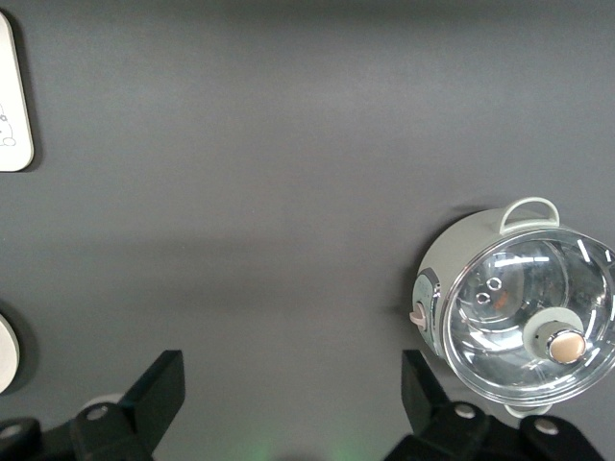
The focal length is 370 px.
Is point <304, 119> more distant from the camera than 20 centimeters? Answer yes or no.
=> yes
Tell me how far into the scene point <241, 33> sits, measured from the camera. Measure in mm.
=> That's 496 millimeters.
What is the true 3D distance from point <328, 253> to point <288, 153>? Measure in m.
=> Just about 0.16 meters.
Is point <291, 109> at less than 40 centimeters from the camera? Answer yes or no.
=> no
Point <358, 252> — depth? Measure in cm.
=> About 57 centimeters from the camera.
